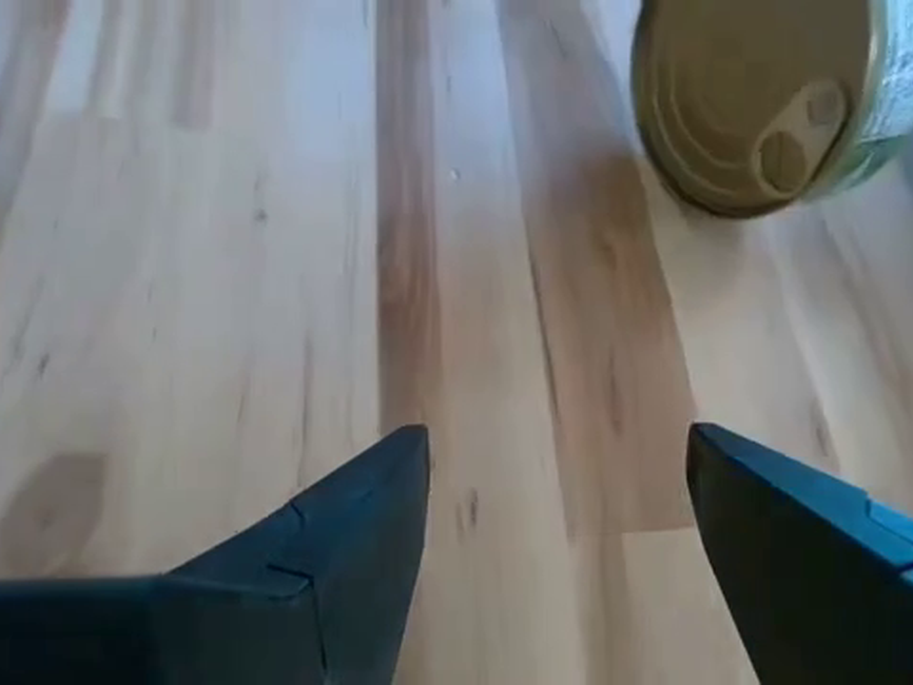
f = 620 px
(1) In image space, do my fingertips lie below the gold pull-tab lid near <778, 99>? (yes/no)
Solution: yes
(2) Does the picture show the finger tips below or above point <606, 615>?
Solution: above
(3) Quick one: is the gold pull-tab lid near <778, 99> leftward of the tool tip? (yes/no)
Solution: no
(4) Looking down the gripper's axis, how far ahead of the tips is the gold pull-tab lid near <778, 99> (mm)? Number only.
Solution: 84
